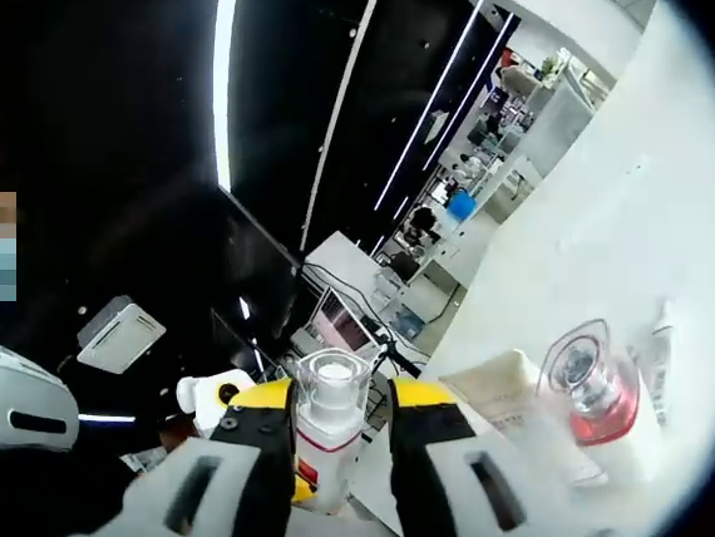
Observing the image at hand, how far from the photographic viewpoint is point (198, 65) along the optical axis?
1.227 metres

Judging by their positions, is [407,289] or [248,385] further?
[407,289]

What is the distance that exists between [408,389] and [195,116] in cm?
228.9

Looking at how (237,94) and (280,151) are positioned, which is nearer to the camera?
(237,94)

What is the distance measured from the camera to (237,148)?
83.55 inches

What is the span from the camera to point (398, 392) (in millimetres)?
96

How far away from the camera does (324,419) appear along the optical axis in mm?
103

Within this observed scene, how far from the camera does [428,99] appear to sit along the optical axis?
12.854 ft

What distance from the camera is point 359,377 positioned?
0.345 ft

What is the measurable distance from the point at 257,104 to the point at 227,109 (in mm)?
597

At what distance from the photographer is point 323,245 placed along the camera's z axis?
16.809ft

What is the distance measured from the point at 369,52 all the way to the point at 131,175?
2.703 meters

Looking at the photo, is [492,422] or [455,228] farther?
[455,228]

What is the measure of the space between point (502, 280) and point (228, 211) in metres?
0.800

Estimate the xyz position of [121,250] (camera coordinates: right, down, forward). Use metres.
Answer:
(-2.106, -0.150, 1.652)

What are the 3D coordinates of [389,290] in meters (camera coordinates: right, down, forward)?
(0.509, 0.349, 4.182)

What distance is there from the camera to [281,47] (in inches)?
62.17

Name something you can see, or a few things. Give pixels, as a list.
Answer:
- table [649,212]
- clear cap [591,389]
- white tube [661,370]
